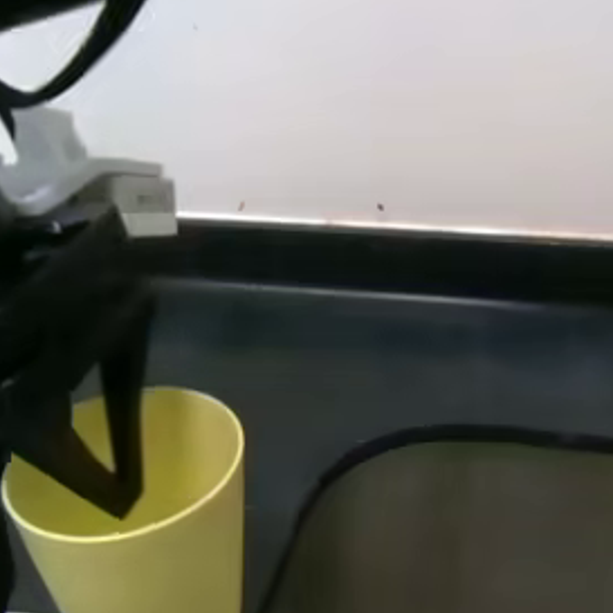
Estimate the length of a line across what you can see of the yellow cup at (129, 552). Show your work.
Actual size ≈ 6.5 cm
Edges: (52, 594), (243, 493)
Size in pixels = √((243 - 52)² + (594 - 493)²) = 216 px
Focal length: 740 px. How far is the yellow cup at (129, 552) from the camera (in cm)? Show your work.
Distance = focal length · actual size / size in pixels = 740 · 6.5 / 216 = 22.3 cm
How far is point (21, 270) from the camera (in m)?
0.20
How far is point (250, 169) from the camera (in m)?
0.50
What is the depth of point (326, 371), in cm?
42.1
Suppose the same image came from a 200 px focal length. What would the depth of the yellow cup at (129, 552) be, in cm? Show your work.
Distance = focal length · actual size / size in pixels = 200 · 6.5 / 216 = 6.0 cm
